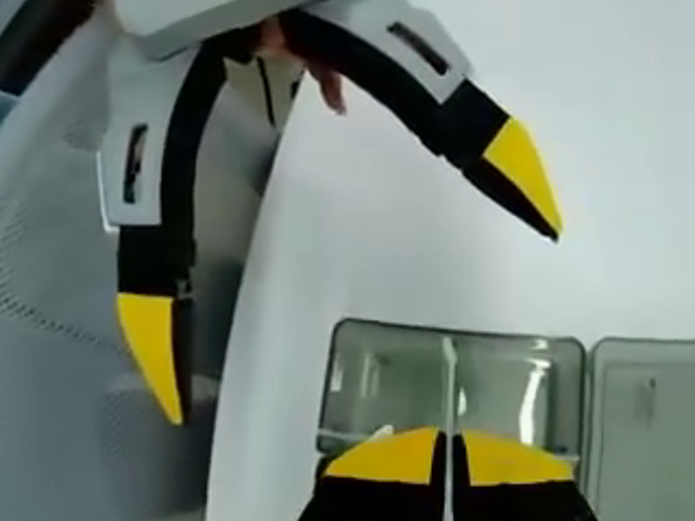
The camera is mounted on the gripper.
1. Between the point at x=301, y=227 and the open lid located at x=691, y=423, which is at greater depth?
point at x=301, y=227
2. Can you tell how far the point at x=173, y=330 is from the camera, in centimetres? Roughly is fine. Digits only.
15
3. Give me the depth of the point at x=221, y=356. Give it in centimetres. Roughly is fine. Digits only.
31
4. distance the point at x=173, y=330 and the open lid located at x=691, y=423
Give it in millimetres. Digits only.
229
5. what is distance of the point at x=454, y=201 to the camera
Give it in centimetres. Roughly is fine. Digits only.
27
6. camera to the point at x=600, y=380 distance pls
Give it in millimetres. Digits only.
182
